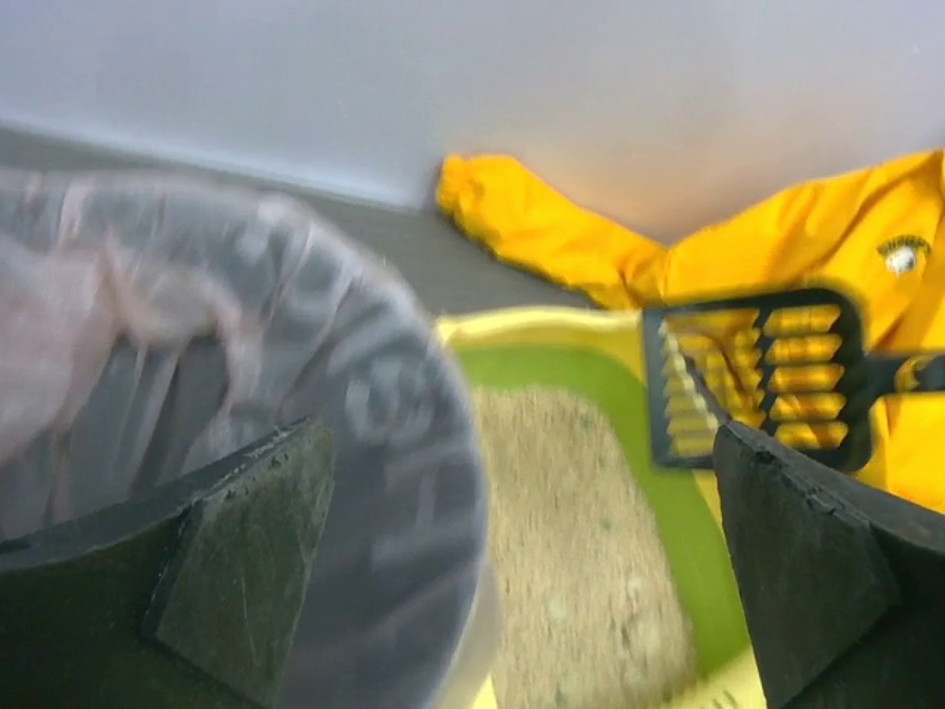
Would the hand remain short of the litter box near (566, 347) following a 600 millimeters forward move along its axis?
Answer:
No.
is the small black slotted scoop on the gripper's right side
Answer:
Yes.
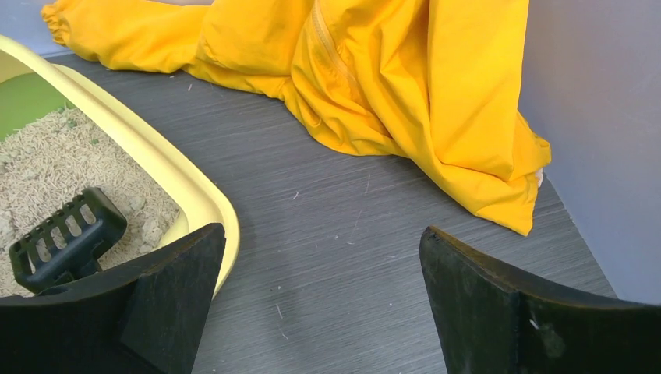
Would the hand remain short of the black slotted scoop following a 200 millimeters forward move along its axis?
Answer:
No.
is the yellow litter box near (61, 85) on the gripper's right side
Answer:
No.
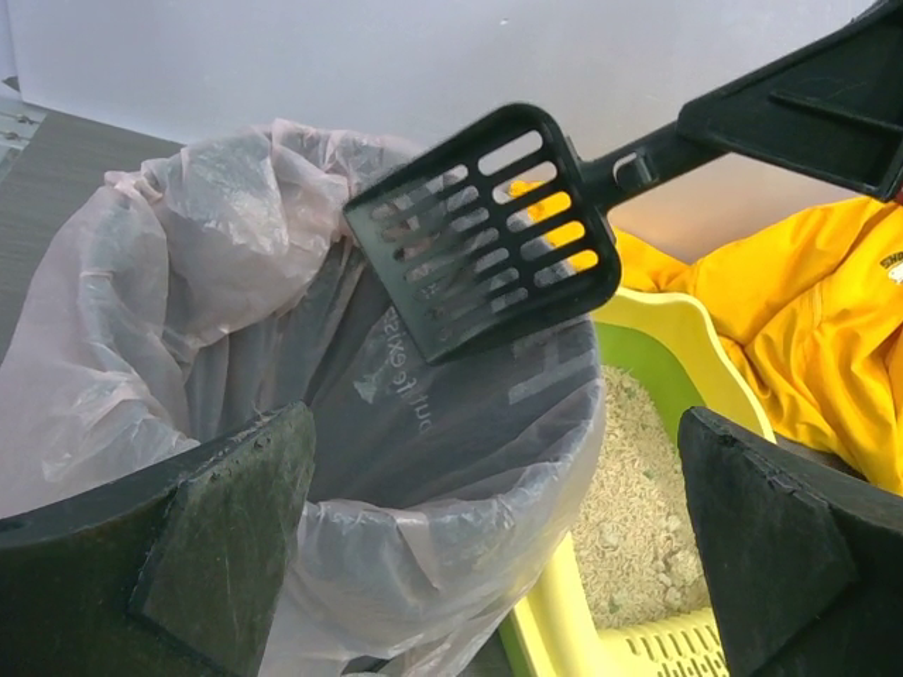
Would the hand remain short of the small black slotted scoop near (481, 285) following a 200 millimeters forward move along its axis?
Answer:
No.
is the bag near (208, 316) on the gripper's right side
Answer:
No.
